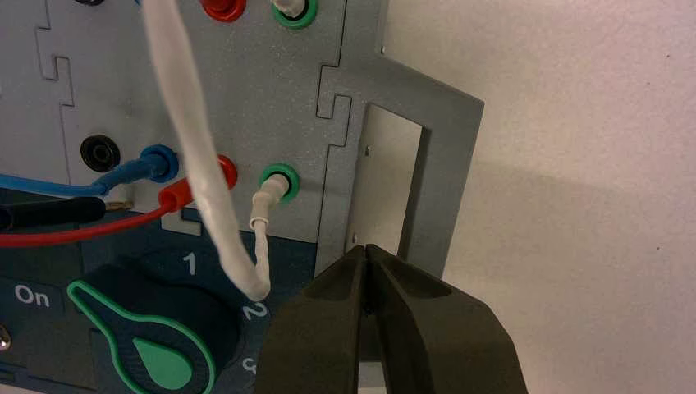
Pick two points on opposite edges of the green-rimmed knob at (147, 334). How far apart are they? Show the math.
Real span: about 5.3 cm
Opposite edges: (88, 317), (229, 359)
Apparent span = sqrt((229 - 88)^2 + (359 - 317)^2) = 147 px
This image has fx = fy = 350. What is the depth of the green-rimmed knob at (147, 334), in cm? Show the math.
Depth = focal length * real span / apparent span = 350 * 5.3 / 147 = 12.6 cm
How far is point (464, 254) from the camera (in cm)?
21.7
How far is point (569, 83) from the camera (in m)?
0.184
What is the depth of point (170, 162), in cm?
12.3
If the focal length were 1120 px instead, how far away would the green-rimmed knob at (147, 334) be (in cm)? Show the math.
Depth = focal length * real span / apparent span = 1120 * 5.3 / 147 = 40.4 cm
